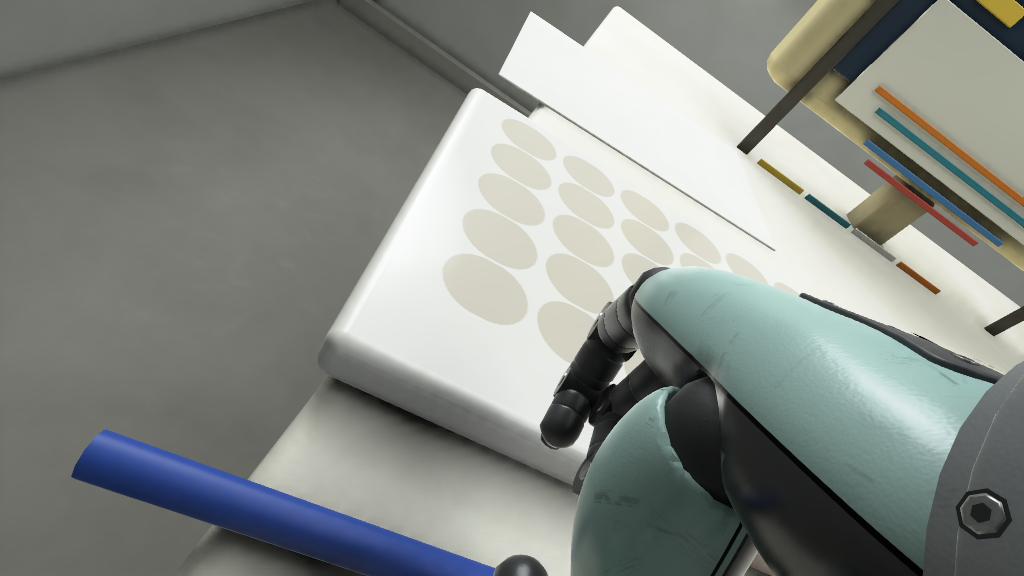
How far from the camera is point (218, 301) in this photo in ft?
3.430

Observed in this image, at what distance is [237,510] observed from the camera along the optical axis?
0.169 meters

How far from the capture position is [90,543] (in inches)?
28.48

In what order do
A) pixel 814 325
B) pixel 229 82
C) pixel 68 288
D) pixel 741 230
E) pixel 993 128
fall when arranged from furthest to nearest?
pixel 229 82
pixel 68 288
pixel 993 128
pixel 741 230
pixel 814 325

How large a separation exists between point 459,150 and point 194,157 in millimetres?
1168

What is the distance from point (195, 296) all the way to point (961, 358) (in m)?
1.174

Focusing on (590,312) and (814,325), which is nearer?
(814,325)

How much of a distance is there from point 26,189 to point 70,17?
18.30 inches

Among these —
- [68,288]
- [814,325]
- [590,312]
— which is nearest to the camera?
[814,325]

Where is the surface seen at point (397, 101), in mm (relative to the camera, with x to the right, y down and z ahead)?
(-409, -666, 1879)

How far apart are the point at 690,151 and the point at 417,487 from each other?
614 millimetres

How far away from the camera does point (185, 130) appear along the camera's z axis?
1.288m

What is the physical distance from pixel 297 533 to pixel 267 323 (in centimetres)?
99.1

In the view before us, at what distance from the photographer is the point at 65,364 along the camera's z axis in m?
0.844

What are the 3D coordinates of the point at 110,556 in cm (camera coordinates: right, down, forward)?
(-55.4, 37.0, 72.5)

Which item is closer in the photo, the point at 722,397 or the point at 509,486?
the point at 722,397

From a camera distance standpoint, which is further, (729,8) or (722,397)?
(729,8)

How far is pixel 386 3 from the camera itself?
2124 mm

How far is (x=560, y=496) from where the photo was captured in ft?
0.828

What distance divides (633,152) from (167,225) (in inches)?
39.12

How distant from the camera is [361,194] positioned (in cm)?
146.4

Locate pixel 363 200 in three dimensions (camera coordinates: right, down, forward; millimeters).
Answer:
(-410, -242, 1452)

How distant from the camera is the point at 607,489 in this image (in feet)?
0.294
